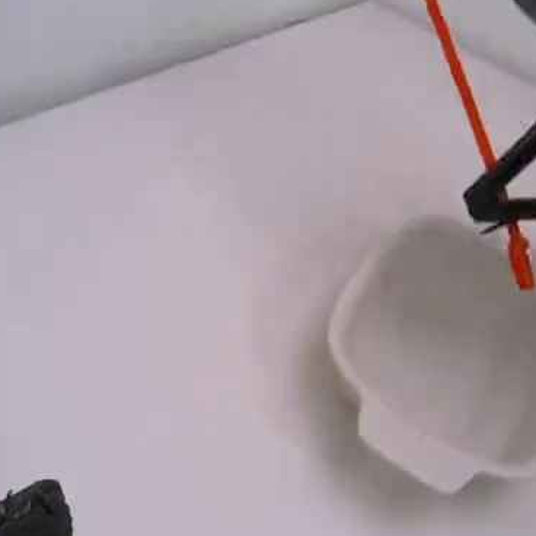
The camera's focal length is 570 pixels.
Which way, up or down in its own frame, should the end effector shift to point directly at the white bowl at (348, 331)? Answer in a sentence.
For pointing at the white bowl at (348, 331), the required vertical shift in the gripper frame is down.

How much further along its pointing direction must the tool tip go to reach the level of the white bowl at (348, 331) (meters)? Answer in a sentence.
In the gripper's forward direction, the gap from the tips to the white bowl at (348, 331) measures 0.220 m.

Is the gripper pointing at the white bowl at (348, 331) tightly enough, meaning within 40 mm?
no

